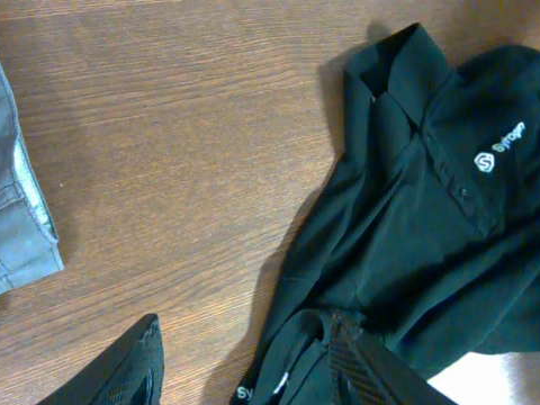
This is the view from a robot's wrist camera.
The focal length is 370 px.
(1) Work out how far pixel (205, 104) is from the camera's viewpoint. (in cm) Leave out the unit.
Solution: 34.1
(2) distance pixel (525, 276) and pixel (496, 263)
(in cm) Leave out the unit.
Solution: 2.9
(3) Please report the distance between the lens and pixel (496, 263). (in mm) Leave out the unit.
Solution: 401
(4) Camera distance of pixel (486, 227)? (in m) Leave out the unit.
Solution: 0.413
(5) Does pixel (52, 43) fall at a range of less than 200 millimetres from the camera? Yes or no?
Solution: No
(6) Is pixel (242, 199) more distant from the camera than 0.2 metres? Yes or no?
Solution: Yes
